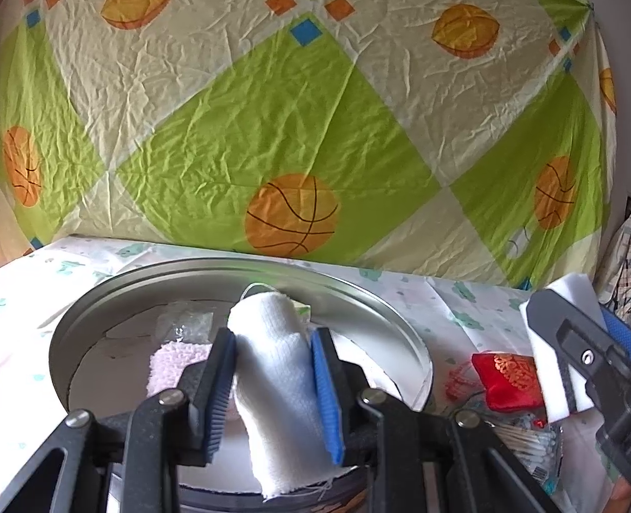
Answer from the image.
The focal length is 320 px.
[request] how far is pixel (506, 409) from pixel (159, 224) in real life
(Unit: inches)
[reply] 21.0 inches
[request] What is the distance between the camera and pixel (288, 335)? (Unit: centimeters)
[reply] Pixel (288, 335) sits about 11.5 centimeters away.
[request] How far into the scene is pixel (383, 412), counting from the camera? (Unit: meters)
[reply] It's about 0.073 meters away.
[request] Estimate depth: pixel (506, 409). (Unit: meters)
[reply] Approximately 0.184 meters.
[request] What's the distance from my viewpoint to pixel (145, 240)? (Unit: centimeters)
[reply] It's roughly 49.7 centimeters from the lens.
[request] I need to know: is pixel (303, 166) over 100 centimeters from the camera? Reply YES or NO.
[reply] NO
